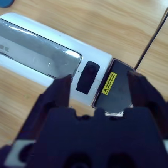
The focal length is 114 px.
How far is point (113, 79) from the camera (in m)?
0.22
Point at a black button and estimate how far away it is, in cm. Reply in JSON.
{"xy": [87, 76], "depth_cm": 16.7}
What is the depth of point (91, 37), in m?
0.39
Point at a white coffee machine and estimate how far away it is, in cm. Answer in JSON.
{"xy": [42, 56], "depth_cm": 16.9}
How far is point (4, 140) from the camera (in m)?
0.39
